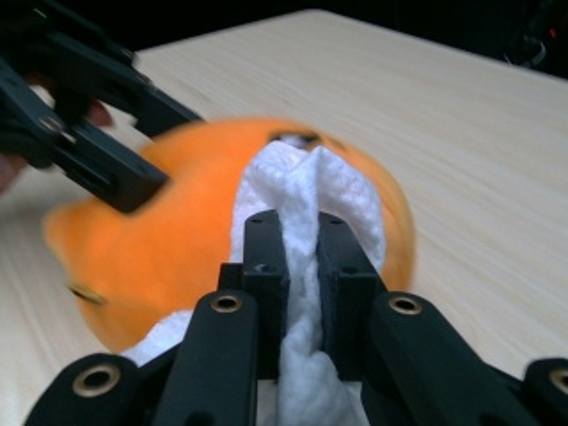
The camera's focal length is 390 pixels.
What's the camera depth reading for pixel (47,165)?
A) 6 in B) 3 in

A

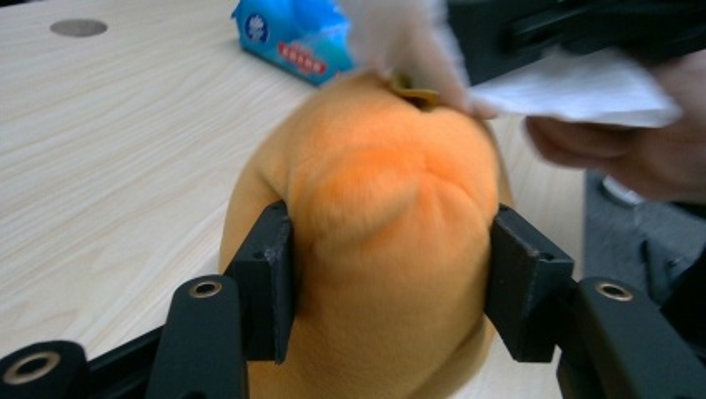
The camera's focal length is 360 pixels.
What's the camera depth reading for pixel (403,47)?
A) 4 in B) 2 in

A

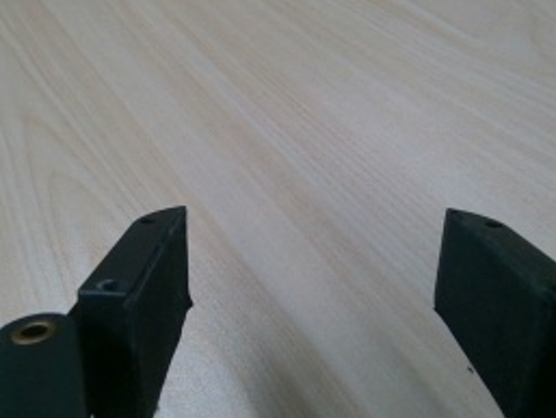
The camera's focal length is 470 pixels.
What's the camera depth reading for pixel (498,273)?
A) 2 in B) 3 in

B

